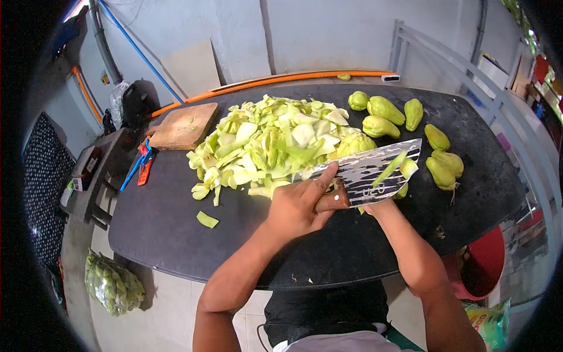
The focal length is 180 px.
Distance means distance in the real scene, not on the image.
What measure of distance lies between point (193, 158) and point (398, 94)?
2.819 ft

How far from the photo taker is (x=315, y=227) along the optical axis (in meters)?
0.266

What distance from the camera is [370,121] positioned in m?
0.483

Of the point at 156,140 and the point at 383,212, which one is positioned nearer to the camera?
the point at 383,212

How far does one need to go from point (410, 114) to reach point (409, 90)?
306 millimetres

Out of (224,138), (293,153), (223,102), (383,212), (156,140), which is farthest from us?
(223,102)

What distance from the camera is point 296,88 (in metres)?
0.756

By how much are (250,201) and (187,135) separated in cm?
37.5

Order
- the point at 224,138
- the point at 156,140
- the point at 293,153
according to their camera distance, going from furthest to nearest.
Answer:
the point at 156,140 > the point at 224,138 > the point at 293,153

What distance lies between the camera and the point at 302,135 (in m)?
0.460

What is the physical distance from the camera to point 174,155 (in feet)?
1.790

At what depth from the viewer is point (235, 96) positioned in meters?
0.772

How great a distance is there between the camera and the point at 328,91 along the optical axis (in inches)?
28.70

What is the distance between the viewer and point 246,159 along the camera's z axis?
0.452 m

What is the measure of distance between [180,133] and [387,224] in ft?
2.349

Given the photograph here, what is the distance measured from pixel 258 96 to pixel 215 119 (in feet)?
0.682

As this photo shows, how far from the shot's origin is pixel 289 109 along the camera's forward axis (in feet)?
1.638

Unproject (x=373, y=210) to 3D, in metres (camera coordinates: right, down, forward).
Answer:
(0.143, 0.084, 0.317)

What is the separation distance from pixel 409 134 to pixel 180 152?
0.820 meters

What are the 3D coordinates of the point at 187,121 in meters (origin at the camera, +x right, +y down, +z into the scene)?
(-0.445, -0.181, 0.611)

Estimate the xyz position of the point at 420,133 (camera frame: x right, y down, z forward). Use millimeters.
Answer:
(444, -120, 539)

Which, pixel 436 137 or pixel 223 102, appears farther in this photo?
pixel 223 102

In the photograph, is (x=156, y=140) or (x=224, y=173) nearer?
(x=224, y=173)
